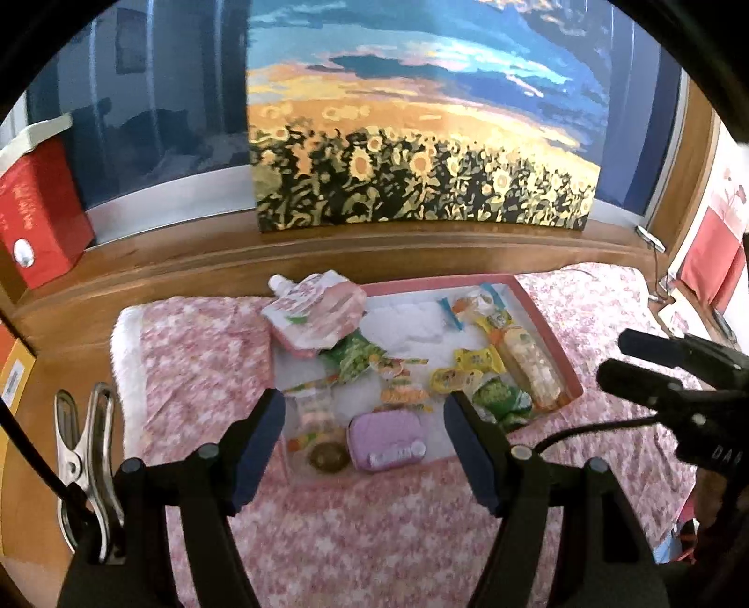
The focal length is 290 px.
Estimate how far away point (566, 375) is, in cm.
23.8
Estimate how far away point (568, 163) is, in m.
0.280
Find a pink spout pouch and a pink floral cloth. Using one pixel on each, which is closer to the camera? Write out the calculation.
Pink spout pouch: at (319, 317), depth ≈ 22.0 cm
Pink floral cloth: at (374, 537), depth ≈ 16.1 cm
Comparison: 16.1 < 22.0
Closer: pink floral cloth
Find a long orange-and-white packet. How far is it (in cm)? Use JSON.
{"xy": [529, 361], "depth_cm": 24.7}
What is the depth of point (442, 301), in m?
0.309
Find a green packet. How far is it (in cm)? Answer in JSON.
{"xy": [499, 402], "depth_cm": 21.2}
